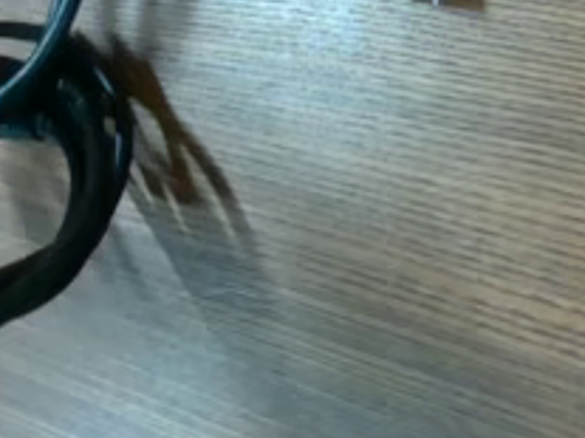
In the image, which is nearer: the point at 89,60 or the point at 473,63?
the point at 473,63

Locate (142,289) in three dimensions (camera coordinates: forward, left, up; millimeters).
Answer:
(304, 47, -23)

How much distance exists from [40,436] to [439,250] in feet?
0.571

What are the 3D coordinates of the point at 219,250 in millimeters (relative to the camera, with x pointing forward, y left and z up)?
(285, 21, -9)

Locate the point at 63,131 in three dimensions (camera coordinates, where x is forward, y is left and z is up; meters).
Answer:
(0.282, 0.068, 0.026)

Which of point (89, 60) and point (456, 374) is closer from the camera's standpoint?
point (456, 374)

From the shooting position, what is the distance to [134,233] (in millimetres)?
303

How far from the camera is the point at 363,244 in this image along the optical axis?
257 millimetres

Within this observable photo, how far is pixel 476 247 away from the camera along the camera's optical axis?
23.9 cm

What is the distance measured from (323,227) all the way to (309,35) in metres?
0.055

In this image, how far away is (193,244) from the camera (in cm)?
29.0

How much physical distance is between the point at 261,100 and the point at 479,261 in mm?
80

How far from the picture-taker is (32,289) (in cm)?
25.2

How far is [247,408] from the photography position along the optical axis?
0.287 meters

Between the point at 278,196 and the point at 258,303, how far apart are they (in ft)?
0.111

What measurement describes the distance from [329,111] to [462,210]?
0.156 ft

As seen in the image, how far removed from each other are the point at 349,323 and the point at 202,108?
3.11 inches

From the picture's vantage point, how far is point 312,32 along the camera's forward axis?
25.8cm

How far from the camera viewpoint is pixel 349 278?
0.261 m

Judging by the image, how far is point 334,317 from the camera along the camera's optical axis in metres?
0.266
